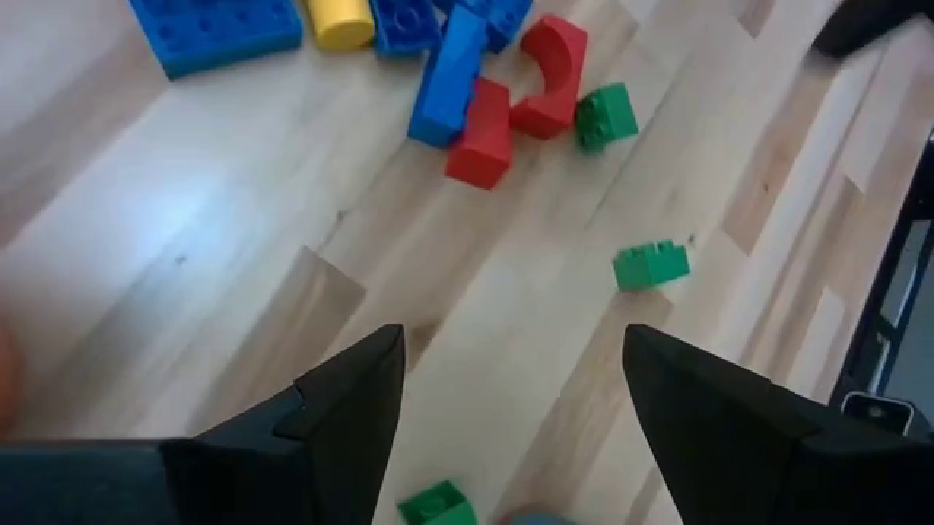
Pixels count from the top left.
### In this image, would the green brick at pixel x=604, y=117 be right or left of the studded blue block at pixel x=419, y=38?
Right.

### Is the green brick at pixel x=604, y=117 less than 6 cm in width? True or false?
True.

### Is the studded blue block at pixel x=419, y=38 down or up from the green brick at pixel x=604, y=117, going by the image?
Up.

